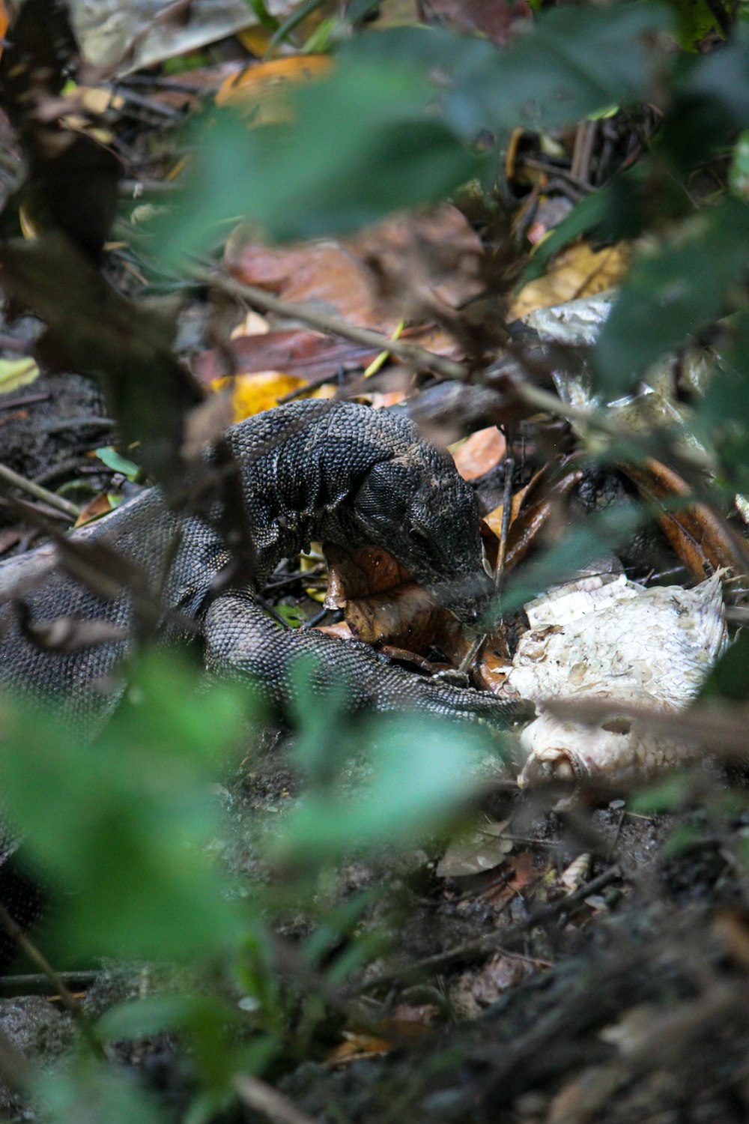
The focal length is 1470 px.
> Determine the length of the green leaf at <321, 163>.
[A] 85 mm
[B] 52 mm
[A]
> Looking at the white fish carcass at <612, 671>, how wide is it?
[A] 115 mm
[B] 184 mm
[A]
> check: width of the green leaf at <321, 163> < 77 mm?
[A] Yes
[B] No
[A]
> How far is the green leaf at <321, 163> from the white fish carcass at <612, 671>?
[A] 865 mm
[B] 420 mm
[B]
